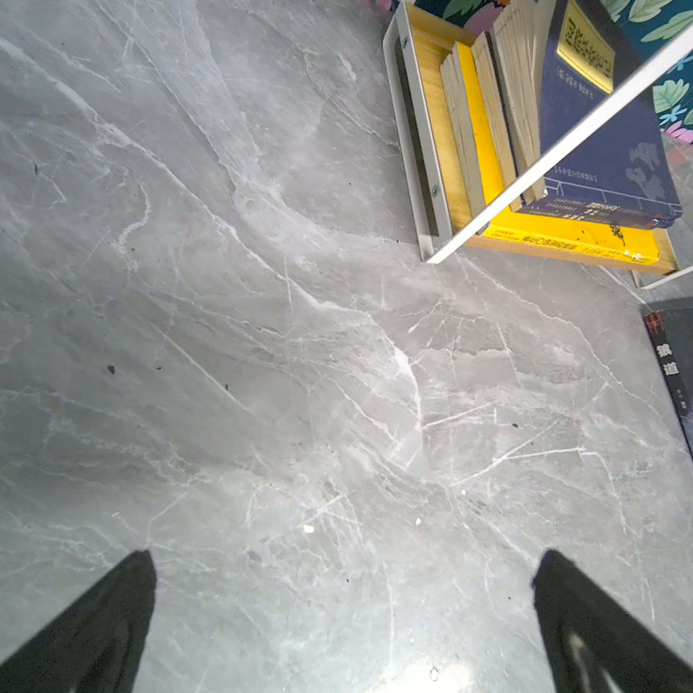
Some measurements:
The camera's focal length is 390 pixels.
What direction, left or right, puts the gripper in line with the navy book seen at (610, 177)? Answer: I'd say right.
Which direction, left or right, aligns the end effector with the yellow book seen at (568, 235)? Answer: Right.
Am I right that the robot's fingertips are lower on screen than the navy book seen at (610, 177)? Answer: Yes.
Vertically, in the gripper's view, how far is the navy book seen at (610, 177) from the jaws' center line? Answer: A correction of 2.6 inches up.
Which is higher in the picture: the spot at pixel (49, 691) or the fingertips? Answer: The fingertips are higher in the picture.
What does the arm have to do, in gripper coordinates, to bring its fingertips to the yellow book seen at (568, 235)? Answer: You'd move 6.9 inches right, 1.1 inches up and 9.5 inches forward.
